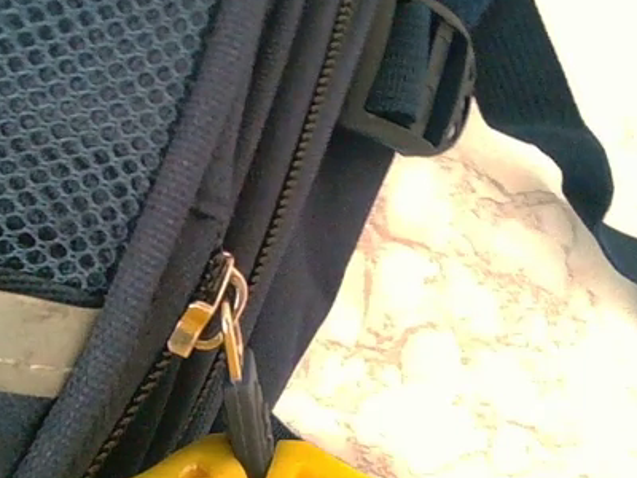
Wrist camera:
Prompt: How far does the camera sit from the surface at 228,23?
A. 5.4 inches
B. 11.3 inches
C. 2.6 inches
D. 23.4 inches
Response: C

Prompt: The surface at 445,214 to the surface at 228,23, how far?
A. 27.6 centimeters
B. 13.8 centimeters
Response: B

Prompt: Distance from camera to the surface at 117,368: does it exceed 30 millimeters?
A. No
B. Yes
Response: B

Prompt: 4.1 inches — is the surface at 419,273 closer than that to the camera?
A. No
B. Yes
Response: A

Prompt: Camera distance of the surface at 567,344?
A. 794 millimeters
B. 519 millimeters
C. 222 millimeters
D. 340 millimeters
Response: C

